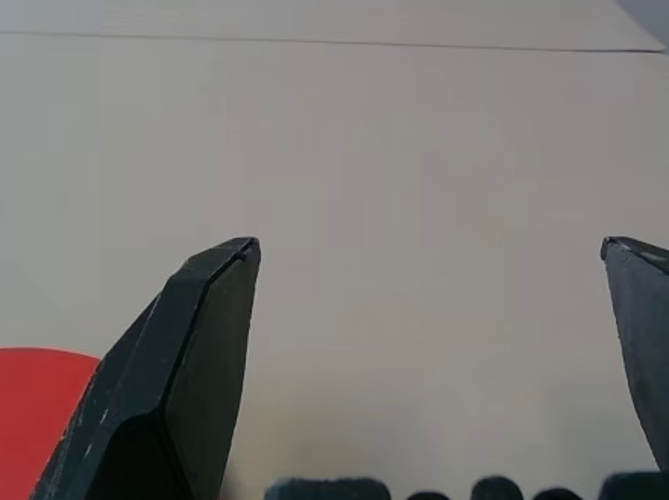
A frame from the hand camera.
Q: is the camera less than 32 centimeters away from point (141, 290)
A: Yep
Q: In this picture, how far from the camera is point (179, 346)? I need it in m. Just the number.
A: 0.09
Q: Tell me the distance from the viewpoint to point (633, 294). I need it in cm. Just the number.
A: 10
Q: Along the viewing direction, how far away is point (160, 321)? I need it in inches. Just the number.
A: 4
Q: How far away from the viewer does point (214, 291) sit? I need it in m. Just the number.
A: 0.10
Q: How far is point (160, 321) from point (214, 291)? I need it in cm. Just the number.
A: 1
